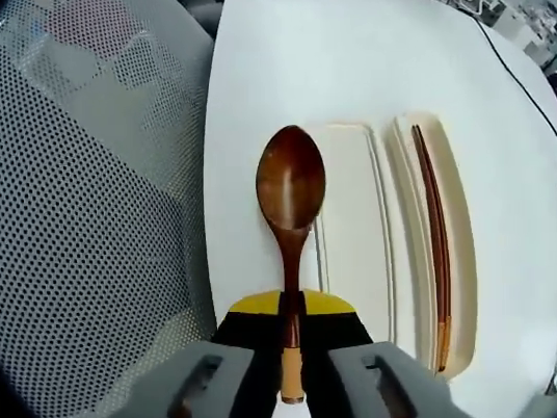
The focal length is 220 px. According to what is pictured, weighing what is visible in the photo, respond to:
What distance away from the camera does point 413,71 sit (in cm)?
18.1

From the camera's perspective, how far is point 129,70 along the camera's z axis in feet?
0.407

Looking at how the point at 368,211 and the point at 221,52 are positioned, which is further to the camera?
the point at 221,52

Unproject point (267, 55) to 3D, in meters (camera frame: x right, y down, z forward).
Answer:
(-0.013, -0.158, 0.187)

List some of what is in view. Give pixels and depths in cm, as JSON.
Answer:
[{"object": "cutlery case", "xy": [359, 220], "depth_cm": 15.3}, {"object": "white bench", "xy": [286, 64], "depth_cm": 18.4}, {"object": "wooden spoon", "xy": [290, 210], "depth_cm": 12.3}]

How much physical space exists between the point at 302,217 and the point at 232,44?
8.47 inches

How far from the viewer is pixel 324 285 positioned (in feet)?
0.475

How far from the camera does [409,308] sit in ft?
0.451

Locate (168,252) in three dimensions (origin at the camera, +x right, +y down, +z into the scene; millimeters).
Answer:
(-88, 36, 159)

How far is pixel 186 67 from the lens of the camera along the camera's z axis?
18.1cm

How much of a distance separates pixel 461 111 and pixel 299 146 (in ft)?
0.719

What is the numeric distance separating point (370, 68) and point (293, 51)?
8.4 centimetres

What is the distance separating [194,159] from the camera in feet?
0.638

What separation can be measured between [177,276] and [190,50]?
22.9 cm

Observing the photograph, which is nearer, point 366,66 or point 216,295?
point 216,295

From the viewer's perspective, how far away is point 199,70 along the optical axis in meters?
0.195

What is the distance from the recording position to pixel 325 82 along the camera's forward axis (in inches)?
6.99
